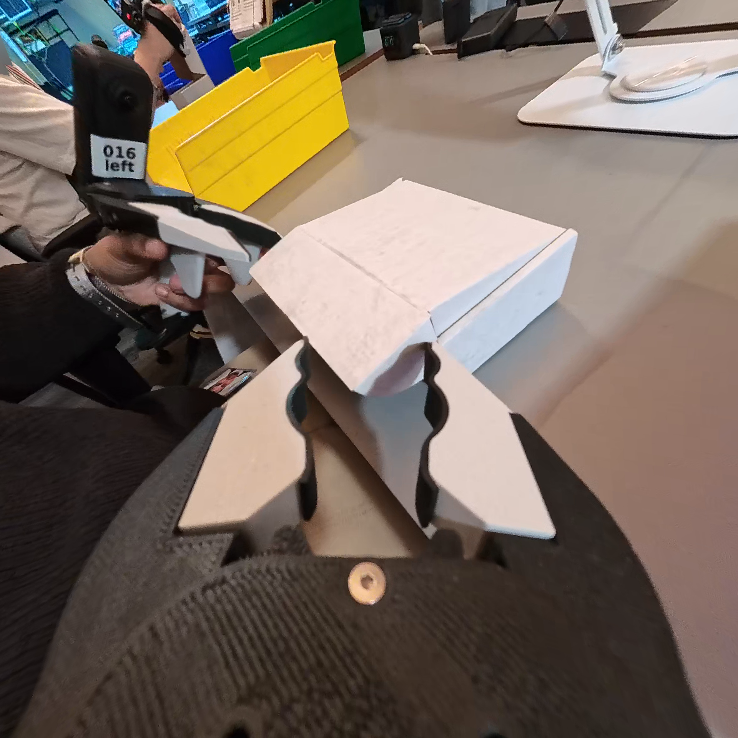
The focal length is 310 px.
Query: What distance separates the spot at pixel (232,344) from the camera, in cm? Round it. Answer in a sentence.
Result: The spot at pixel (232,344) has a depth from the camera of 41 cm.
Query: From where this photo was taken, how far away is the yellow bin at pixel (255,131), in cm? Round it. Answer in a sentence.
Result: The camera is separated from the yellow bin at pixel (255,131) by 42 cm.
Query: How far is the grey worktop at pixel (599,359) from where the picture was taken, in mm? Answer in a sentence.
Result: The estimated depth of the grey worktop at pixel (599,359) from the camera is 185 mm.
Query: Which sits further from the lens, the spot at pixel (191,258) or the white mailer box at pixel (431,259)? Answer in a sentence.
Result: Given the white mailer box at pixel (431,259) and the spot at pixel (191,258), the farther one from the lens is the spot at pixel (191,258).
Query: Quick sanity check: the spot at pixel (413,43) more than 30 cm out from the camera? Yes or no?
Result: Yes
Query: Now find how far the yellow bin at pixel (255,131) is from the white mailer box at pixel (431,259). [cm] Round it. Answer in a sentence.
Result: The Euclidean distance from the white mailer box at pixel (431,259) to the yellow bin at pixel (255,131) measures 41 cm.
